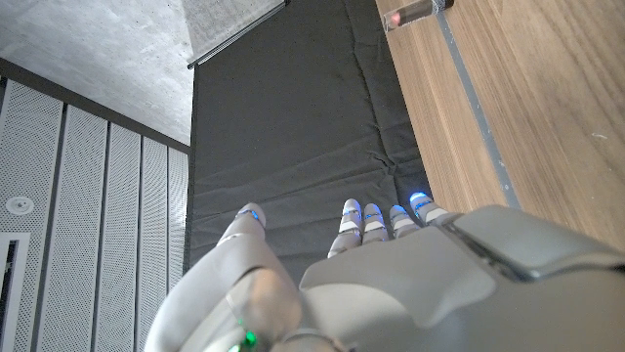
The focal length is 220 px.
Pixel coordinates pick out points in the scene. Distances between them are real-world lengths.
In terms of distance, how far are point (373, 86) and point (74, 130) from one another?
155.2 centimetres

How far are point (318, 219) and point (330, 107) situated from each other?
1.139 ft

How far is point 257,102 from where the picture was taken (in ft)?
2.866

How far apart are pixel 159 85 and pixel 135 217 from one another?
763 millimetres

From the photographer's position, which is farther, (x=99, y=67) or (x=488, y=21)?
(x=99, y=67)

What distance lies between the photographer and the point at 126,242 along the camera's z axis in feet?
4.223

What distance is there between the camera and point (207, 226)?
0.807 meters

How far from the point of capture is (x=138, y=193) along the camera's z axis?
1417 millimetres

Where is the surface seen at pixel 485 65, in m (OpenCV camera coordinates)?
(0.170, -0.110, 0.213)

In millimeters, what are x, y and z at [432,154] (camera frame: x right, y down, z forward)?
(231, -59, 422)

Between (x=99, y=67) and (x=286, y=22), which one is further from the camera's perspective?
(x=99, y=67)

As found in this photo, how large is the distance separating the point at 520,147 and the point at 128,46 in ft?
4.781

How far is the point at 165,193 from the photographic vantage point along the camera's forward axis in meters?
1.606

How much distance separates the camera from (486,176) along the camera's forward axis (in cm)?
25.2

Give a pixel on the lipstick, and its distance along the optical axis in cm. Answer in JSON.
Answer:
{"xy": [410, 15], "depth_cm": 25.5}

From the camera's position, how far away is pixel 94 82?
3.834ft

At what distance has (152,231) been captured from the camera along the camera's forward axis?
57.31 inches

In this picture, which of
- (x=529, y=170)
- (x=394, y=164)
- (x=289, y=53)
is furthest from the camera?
(x=289, y=53)
